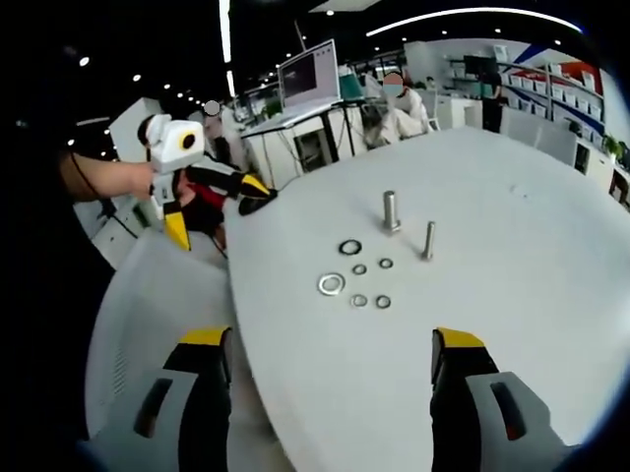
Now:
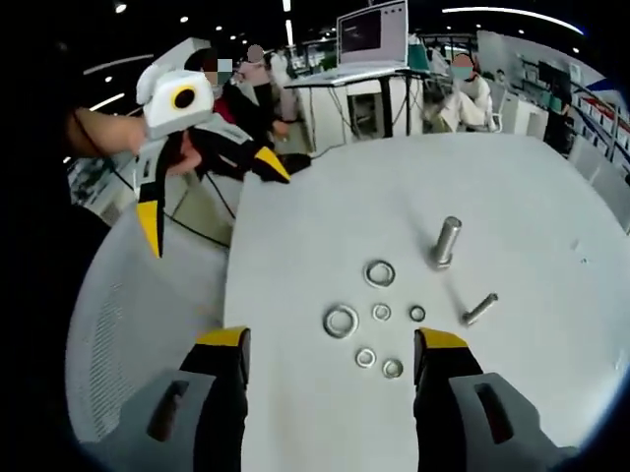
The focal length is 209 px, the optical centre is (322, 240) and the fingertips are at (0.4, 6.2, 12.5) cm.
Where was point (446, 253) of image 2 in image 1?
[393, 218]
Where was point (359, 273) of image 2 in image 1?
[335, 251]
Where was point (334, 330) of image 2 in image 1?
[327, 291]
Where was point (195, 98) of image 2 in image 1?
[195, 141]
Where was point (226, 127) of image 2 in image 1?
[215, 164]
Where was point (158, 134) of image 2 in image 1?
[168, 169]
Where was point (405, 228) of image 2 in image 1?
[361, 216]
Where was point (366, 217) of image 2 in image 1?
[330, 217]
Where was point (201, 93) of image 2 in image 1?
[199, 137]
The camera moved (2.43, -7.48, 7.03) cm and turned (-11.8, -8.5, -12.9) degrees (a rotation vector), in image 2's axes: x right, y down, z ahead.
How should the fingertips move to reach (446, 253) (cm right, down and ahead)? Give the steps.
Same point in image 1: (393, 218)
Lens distortion: noticeable, but triangulation still works here
Without the rotation = (393, 218) rotated by (11.8, 8.5, 12.9) degrees = (442, 192)
Shift in y = 192 - 253 = -61 px
Pixels from centre = 192 - 240 = -48 px
Depth = (focal length · move down - pixels from centre · move ahead) / shift = (209 · (-7.48) - (-48) · 7.03) / (-61) = (-1563.32 - (-337.44)) / (-61) = -1225.88 / (-61) = 20.1 cm
Right of the camera ≈ 13.6 cm
Down from the camera ≈ 1.4 cm
From the fingertips = (right, down, depth) - fingertips = (13.6, 1.4, 20.1) - (0.4, 6.2, 12.5) = (13.2, -4.8, 7.6) cm
Between the fingers? no
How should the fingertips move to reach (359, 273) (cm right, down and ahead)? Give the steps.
Same point in image 1: (335, 251)
Lens distortion: small
Without the rotation = (335, 251) rotated by (11.8, 8.5, 12.9) degrees = (369, 214)
Shift in y = 214 - 273 = -59 px
Pixels from centre = 214 - 240 = -26 px
Depth = (focal length · move down - pixels from centre · move ahead) / shift = (209 · (-7.48) - (-26) · 7.03) / (-59) = (-1563.32 - (-182.78)) / (-59) = -1380.54 / (-59) = 23.4 cm
Right of the camera = (x - centre x) · depth / focal length = (359 - 322) · 23.4 / 209 = 4.1 cm
Down from the camera = (y - centre y) · depth / focal length = (273 - 240) · 23.4 / 209 = 3.7 cm
From the fingertips = (right, down, depth) - fingertips = (4.1, 3.7, 23.4) - (0.4, 6.2, 12.5) = (3.7, -2.5, 10.9) cm
Between the fingers? no
